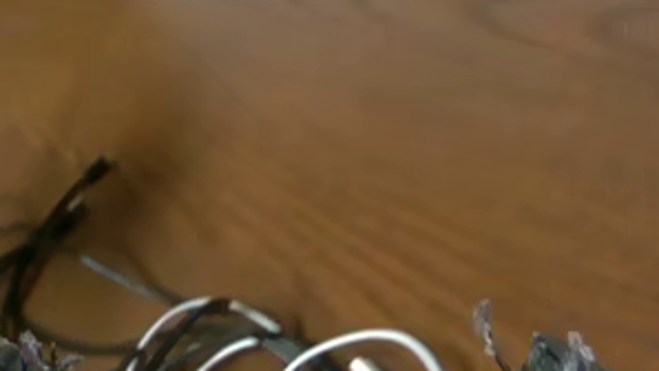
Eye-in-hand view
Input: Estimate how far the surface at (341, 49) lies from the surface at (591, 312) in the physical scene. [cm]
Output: 27.9 cm
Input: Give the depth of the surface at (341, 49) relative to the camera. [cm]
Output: 52.7 cm
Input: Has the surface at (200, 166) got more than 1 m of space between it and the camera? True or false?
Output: False
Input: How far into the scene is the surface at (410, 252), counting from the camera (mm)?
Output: 374 mm
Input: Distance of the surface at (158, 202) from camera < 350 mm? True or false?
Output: False
